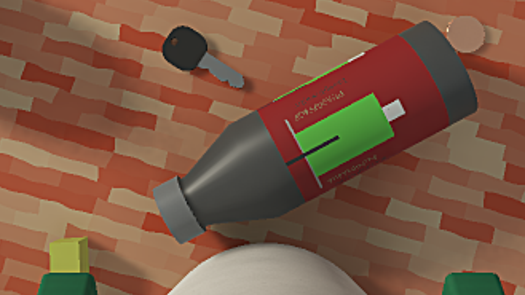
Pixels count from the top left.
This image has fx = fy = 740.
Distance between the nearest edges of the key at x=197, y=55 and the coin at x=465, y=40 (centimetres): 10.7
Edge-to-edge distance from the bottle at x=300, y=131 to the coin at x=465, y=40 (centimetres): 1.2
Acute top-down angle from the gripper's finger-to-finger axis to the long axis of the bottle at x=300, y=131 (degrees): 28
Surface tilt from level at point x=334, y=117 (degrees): 11
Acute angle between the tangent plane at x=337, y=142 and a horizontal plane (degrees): 14
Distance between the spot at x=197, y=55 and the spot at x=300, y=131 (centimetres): 8.0
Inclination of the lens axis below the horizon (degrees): 89
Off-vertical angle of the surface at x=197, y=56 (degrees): 87
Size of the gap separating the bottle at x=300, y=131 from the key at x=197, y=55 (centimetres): 2.0
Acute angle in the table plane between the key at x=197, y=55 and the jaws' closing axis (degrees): 33
